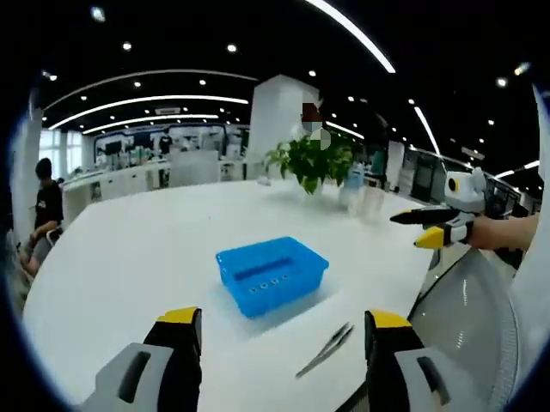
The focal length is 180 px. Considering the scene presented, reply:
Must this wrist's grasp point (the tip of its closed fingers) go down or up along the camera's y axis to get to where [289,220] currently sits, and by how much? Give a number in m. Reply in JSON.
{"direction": "up", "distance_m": 0.070}

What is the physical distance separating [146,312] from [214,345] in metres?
0.13

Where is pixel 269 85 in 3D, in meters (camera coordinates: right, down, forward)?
(-0.282, -2.655, 2.738)

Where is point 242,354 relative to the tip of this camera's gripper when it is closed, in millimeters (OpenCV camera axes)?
(-57, 110, 70)

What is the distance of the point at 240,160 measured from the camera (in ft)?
9.85

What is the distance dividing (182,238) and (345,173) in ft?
2.30

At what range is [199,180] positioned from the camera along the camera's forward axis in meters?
1.48

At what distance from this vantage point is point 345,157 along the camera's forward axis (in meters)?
0.74

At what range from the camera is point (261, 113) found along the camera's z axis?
3.07 meters

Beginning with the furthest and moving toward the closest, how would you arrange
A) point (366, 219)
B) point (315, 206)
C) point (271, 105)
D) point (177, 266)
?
point (271, 105), point (315, 206), point (366, 219), point (177, 266)

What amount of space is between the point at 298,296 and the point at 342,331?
0.10 meters

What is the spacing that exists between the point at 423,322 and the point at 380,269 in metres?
0.18

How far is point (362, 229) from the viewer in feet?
2.02

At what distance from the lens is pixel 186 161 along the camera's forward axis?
4.547 ft

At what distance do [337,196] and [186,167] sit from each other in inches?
50.30

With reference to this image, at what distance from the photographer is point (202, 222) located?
0.53m

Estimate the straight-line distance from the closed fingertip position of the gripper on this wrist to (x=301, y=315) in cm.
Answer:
17.0

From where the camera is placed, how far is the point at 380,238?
559 millimetres

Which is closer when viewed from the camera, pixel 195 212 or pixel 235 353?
pixel 235 353

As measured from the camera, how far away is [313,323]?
0.806 feet

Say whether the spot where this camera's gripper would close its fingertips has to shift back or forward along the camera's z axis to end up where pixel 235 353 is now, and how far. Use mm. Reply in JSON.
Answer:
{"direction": "forward", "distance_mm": 69}

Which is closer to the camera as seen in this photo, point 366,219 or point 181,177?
point 366,219

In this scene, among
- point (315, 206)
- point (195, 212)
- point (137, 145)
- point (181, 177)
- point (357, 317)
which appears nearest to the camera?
point (357, 317)

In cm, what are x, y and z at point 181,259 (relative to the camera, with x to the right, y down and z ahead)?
(-22.6, 8.0, 35.1)

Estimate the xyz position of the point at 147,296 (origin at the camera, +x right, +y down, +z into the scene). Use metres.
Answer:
(-0.240, 0.129, 0.233)

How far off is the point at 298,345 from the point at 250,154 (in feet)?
11.29

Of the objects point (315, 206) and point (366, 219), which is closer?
point (366, 219)
